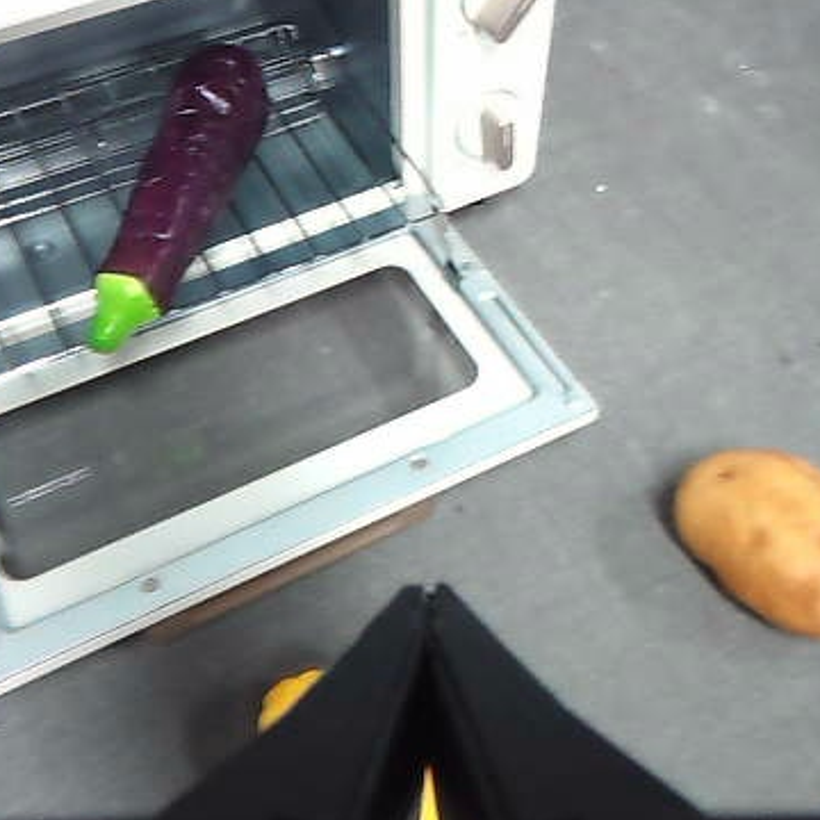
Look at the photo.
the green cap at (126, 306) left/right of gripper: Left
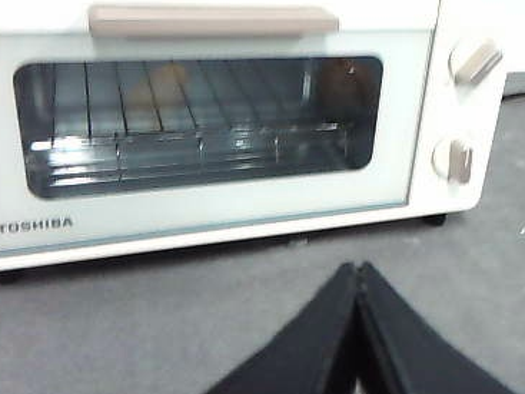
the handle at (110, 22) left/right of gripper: Left
